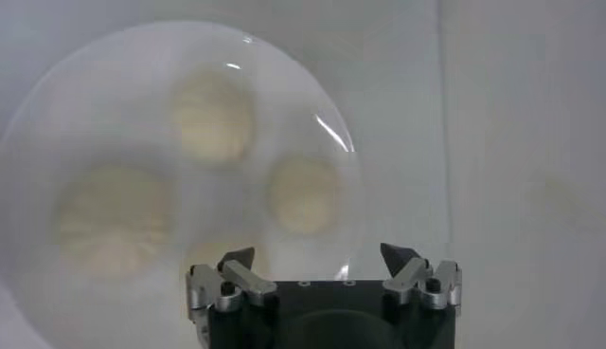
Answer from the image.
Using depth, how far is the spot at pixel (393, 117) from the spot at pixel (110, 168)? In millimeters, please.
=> 336 mm
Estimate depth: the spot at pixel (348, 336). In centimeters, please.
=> 12.6 cm
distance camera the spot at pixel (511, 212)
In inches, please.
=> 18.8 in
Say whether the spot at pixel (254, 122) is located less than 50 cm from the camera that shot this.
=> yes
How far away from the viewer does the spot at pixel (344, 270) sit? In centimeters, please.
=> 35.4 cm
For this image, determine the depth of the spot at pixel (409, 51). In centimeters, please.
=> 45.0 cm
